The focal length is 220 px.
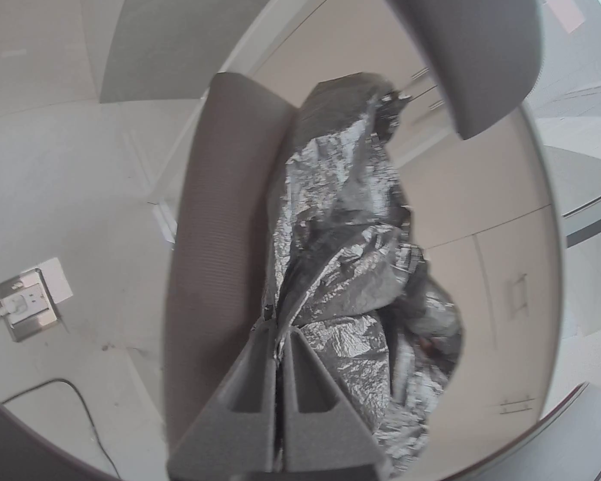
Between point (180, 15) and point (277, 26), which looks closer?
point (277, 26)

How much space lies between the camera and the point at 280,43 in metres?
0.545

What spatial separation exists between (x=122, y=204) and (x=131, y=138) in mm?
199

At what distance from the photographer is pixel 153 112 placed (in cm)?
51.5

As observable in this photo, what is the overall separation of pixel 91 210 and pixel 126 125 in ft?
0.873

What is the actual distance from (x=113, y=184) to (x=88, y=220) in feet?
0.362

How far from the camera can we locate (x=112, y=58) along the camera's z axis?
29.9 centimetres

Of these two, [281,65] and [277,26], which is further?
[281,65]

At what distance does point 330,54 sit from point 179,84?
1.552 feet

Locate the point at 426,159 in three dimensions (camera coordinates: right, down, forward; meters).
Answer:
(0.327, -0.196, 0.511)

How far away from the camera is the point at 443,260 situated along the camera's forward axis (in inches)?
23.31

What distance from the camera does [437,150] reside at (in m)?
0.485

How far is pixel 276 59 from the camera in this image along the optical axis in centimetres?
58.2

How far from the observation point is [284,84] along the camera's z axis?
0.614 meters

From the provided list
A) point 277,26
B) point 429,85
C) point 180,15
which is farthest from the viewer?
point 429,85

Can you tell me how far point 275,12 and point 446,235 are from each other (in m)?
0.626

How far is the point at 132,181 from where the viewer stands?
1.487 ft

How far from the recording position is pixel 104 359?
1.091 feet

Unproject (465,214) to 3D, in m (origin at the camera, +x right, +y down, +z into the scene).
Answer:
(0.430, -0.054, 0.511)

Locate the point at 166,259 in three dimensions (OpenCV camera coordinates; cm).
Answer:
(-32.5, 5.4, 48.8)

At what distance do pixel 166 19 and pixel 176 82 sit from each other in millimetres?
238

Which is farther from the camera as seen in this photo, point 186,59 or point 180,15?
point 186,59

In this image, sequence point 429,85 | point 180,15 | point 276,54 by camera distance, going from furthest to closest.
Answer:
point 276,54 > point 429,85 > point 180,15
